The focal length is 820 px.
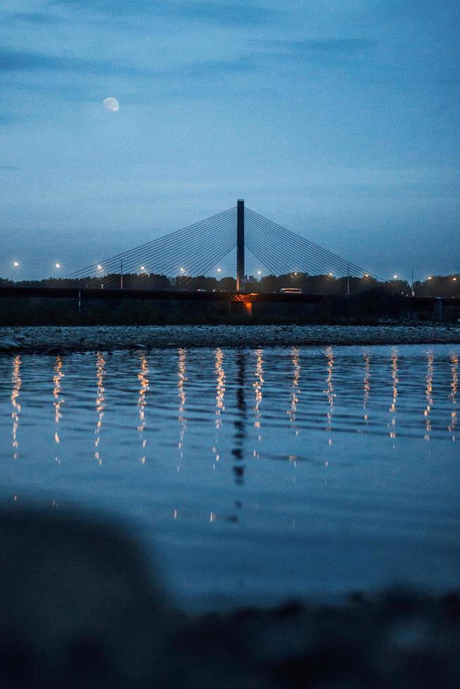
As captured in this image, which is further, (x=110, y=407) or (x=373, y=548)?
(x=110, y=407)

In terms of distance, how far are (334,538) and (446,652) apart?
5.16 feet

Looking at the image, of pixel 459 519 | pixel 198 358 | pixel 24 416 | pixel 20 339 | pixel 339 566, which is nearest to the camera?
pixel 339 566

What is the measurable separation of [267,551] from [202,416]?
614 centimetres

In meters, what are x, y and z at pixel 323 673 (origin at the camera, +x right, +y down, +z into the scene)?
(0.34, 1.19, 2.96)

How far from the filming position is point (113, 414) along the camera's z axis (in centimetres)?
1055

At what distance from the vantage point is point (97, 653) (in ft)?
10.1

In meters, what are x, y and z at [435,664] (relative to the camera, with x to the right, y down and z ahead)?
(0.76, 1.18, 3.02)

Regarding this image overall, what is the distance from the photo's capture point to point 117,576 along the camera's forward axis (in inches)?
155

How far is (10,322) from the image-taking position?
4881 cm

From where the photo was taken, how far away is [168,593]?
373 centimetres

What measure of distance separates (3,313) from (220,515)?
4761cm

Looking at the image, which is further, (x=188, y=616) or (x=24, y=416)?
(x=24, y=416)

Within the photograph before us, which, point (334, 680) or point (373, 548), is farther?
point (373, 548)

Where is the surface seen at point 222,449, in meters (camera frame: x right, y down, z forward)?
(-0.07, 1.00, 7.80)

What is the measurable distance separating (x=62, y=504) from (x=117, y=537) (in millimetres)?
944

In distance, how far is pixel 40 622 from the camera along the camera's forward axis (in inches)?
132

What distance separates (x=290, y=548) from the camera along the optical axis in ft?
14.7

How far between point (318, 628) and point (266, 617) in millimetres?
238

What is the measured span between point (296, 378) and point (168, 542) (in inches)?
504

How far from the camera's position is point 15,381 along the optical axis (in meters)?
16.1

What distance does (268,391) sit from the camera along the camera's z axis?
45.9 ft

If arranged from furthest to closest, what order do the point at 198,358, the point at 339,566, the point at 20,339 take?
the point at 20,339
the point at 198,358
the point at 339,566
